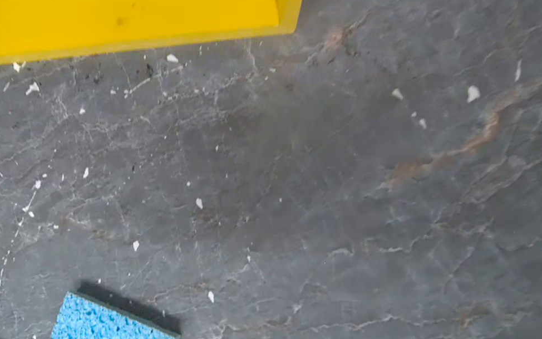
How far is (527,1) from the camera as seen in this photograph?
296mm

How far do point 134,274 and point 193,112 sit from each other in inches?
4.44

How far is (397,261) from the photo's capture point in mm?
253

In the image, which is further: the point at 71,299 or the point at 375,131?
the point at 375,131

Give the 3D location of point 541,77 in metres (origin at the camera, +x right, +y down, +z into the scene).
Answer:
(0.174, -0.057, 0.285)

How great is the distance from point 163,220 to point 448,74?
0.710 ft

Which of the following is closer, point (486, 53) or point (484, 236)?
point (484, 236)

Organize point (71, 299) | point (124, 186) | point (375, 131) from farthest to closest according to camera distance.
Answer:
point (375, 131), point (124, 186), point (71, 299)

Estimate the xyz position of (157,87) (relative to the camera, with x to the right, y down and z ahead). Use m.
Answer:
(-0.086, -0.057, 0.266)

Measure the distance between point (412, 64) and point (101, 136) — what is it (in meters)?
0.225

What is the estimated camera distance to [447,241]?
10.17 inches

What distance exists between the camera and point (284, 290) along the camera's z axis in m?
0.244

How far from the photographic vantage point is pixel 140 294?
0.774ft

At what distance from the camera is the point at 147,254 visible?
0.241 meters

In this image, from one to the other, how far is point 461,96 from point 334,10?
0.102 meters

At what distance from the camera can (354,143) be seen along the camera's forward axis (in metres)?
0.267

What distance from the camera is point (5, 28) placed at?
0.834 ft

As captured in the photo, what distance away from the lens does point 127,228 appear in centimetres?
24.3

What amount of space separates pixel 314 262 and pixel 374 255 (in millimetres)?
37

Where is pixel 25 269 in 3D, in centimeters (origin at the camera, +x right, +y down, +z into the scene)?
(-17.0, 6.4, 23.2)

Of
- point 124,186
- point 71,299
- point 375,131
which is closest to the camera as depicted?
point 71,299

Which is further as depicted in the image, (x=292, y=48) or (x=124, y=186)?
(x=292, y=48)

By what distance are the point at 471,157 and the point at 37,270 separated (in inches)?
11.69
